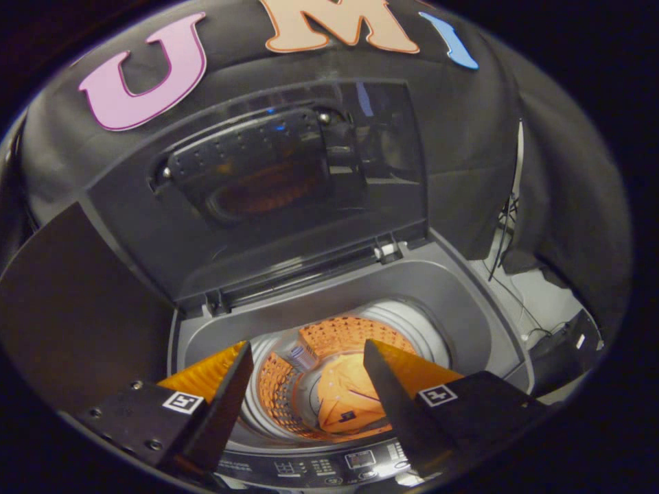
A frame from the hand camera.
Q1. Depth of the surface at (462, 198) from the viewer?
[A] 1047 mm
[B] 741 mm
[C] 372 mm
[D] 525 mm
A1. [D]

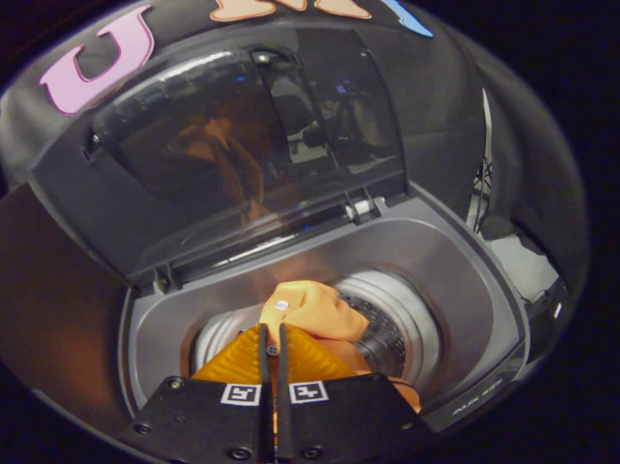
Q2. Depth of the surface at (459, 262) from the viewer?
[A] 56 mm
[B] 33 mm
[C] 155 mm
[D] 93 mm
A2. [C]

